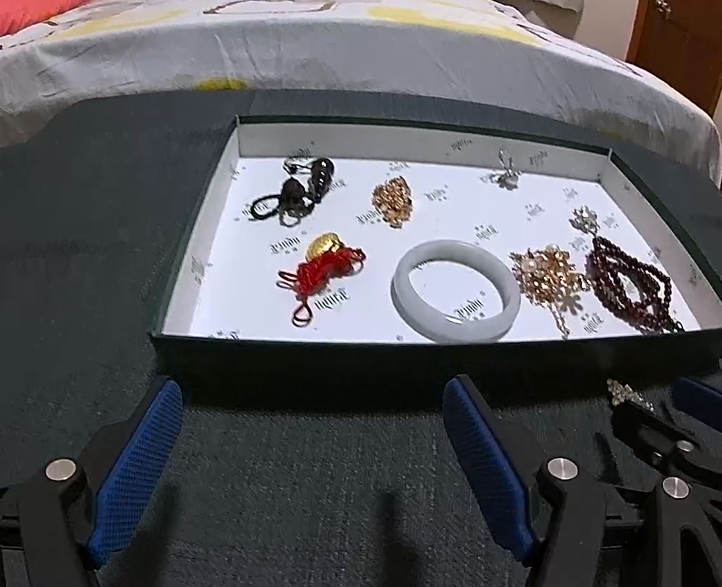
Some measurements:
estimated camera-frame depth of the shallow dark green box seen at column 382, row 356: 15.6 centimeters
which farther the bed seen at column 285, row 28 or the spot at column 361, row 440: The bed seen at column 285, row 28
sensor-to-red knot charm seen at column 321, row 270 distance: 21.4 centimeters
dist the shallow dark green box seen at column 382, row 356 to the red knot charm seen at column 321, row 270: 7.3 centimeters
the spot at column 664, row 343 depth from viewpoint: 17.4 centimeters
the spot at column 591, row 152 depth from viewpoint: 32.5 centimeters
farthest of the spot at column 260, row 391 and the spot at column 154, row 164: The spot at column 154, row 164
